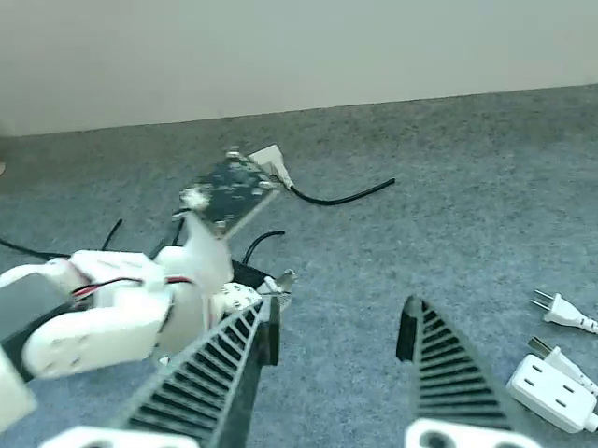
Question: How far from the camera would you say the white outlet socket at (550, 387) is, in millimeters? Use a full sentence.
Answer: The z-distance from the camera to the white outlet socket at (550, 387) is 284 millimeters.

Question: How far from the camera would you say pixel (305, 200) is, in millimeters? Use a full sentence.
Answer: The z-distance from the camera to pixel (305, 200) is 456 millimeters.

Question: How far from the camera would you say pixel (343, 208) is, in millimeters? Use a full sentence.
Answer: The z-distance from the camera to pixel (343, 208) is 440 millimeters.

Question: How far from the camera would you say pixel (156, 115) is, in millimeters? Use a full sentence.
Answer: The z-distance from the camera to pixel (156, 115) is 623 millimeters.

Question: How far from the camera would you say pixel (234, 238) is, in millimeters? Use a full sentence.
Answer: The z-distance from the camera to pixel (234, 238) is 442 millimeters.

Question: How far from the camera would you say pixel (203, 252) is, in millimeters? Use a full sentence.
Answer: The z-distance from the camera to pixel (203, 252) is 215 millimeters.

